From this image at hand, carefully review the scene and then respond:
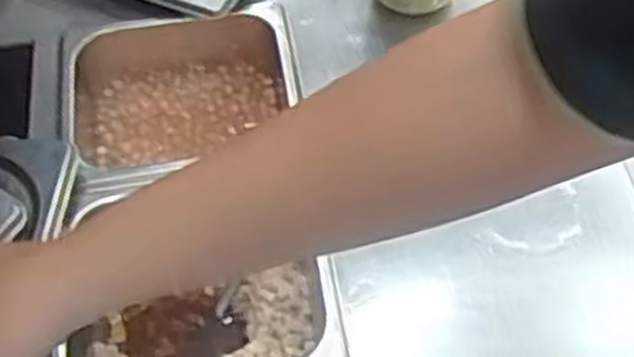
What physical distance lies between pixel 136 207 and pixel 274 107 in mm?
330

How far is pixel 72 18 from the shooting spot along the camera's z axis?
730 mm

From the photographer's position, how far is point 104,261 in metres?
0.40

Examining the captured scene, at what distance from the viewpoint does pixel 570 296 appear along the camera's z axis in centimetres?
55.2

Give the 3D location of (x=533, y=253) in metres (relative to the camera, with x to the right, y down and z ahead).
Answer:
(0.133, 0.046, 0.562)

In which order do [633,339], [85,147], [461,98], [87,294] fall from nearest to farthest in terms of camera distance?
[461,98], [87,294], [633,339], [85,147]

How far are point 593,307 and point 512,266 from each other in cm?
5.3

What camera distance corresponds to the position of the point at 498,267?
22.06 inches

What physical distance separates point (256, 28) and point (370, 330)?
27.9 centimetres

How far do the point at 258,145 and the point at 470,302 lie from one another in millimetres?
221

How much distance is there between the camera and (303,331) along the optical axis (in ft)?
1.92

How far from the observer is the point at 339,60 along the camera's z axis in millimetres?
764

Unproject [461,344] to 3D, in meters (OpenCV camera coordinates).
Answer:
(0.085, 0.098, 0.546)

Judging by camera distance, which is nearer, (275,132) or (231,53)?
(275,132)

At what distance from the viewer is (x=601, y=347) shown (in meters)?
0.54

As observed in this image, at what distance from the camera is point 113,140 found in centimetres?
70.2

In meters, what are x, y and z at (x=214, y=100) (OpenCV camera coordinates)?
(-0.079, -0.061, 0.721)

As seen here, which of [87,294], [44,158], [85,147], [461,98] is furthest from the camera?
[85,147]

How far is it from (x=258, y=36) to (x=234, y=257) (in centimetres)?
35.4

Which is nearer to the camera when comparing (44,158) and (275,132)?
(275,132)

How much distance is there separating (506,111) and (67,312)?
208 mm

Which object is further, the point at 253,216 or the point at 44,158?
the point at 44,158

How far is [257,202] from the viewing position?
38.5 cm
